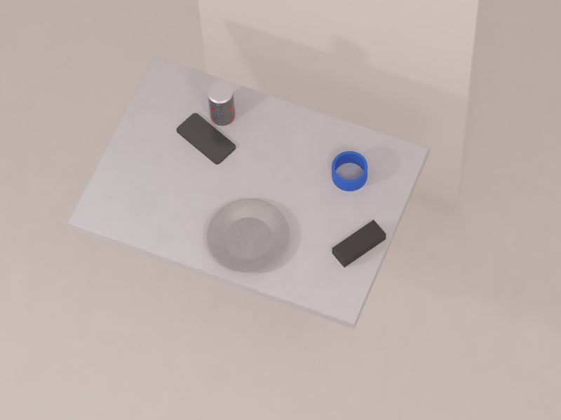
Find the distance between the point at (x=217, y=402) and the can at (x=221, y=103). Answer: 1.06 meters.
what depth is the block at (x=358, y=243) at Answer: 4.74 meters.
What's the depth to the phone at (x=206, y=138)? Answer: 4.92 meters.
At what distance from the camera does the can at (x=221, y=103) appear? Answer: 4.84 meters.
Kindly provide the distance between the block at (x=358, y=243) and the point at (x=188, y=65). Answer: 1.50 meters.
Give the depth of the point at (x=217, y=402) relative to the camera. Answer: 5.50 meters.
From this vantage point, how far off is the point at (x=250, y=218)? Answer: 4.81 meters.
